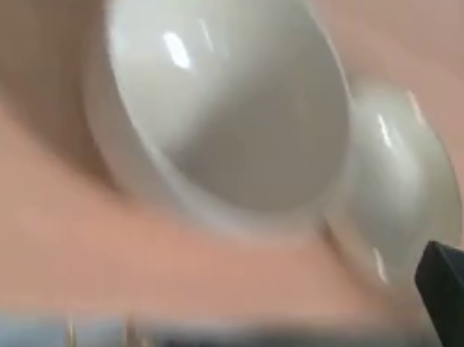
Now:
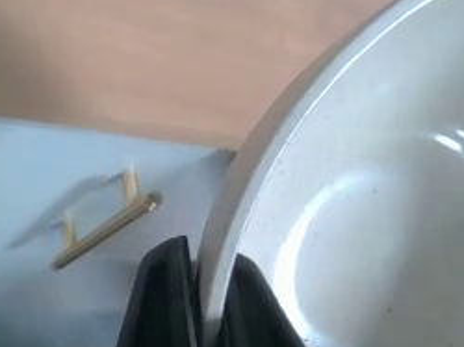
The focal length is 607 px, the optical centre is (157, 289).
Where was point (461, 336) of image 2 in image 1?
out of view
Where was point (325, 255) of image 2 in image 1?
out of view
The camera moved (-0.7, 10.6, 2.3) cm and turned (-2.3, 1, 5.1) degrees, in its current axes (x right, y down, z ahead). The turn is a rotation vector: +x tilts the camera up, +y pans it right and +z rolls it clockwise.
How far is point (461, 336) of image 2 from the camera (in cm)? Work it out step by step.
In image 1: out of view, so can't triangulate
Estimated depth ≈ 16.0 cm
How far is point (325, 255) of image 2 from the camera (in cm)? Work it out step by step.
In image 1: out of view, so can't triangulate
Estimated depth ≈ 15.0 cm
